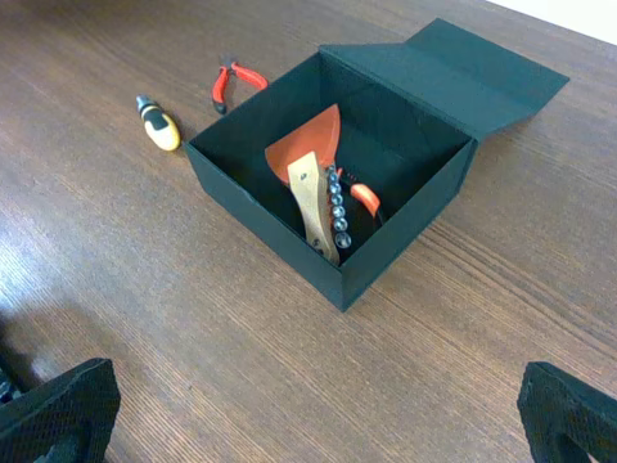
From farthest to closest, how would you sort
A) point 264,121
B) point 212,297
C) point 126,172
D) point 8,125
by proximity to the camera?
point 8,125
point 126,172
point 264,121
point 212,297

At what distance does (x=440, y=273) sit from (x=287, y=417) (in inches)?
7.35

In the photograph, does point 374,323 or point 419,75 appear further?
point 419,75

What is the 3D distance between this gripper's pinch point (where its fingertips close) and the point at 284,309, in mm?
290

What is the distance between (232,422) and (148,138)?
343 mm

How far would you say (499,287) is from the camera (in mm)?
378

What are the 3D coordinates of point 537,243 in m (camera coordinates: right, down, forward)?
(0.223, 0.012, 0.398)

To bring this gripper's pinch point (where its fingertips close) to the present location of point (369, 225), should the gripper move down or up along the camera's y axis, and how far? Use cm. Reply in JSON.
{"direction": "up", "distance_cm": 4.0}

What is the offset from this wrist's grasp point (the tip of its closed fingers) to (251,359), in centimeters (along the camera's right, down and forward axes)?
(-5.1, 7.6, 26.6)

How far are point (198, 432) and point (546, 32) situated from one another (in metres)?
0.648

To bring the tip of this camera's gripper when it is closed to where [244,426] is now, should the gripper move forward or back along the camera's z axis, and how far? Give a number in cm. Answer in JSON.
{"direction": "forward", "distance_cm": 23.8}

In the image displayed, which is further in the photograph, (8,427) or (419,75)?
(419,75)

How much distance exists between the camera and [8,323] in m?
0.393

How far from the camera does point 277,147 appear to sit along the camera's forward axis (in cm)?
46.1

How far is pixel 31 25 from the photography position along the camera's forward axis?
2.130 ft

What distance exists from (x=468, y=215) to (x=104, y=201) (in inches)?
15.33

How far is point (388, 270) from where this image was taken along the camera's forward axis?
39.5cm

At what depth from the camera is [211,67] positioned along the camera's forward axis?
0.570m

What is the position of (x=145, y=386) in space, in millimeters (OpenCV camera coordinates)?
(-137, 131, 355)

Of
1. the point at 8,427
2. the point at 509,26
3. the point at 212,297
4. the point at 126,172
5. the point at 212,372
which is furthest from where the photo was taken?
the point at 509,26

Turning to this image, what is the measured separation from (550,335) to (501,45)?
40.1cm

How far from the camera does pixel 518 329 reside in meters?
0.357

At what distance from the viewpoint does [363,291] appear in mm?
380

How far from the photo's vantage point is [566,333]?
1.155 ft

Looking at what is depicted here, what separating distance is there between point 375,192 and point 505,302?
166 mm

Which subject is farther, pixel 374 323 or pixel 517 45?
pixel 517 45

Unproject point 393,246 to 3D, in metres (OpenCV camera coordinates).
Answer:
(0.077, 0.013, 0.374)
